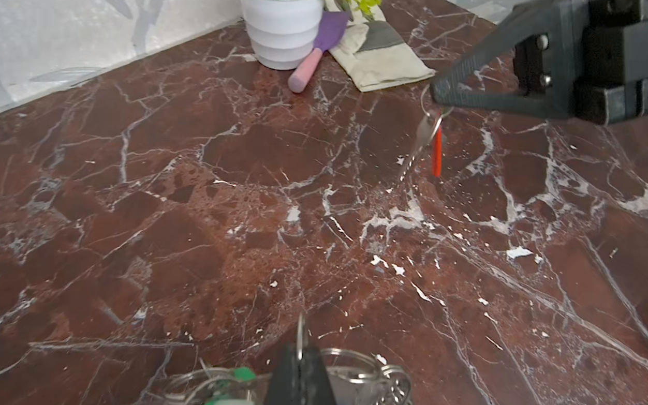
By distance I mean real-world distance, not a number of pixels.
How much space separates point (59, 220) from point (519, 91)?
44.3cm

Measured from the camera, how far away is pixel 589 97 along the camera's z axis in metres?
0.201

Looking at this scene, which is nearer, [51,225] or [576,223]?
[51,225]

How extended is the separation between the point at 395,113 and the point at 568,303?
0.936 feet

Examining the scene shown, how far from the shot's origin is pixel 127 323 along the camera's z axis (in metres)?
0.315

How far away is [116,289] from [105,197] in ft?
0.365

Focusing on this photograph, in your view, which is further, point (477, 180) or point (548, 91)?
point (477, 180)

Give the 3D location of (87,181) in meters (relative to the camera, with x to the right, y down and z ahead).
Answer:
(-0.280, -0.024, 0.391)

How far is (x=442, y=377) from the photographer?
319mm

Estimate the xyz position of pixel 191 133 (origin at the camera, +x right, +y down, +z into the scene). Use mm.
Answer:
(-177, -87, 446)

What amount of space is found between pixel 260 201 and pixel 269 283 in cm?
9.2

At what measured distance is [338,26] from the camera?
556mm

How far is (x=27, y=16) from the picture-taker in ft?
1.393

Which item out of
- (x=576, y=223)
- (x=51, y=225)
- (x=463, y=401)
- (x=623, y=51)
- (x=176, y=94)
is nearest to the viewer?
(x=623, y=51)

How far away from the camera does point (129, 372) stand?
0.964 ft

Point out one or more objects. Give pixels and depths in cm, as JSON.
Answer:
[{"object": "red-orange key", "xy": [437, 152], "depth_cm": 44.6}, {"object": "bench", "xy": [128, 209], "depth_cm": 37.6}]

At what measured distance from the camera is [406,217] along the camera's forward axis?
1.328 feet

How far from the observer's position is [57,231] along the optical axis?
1.160ft
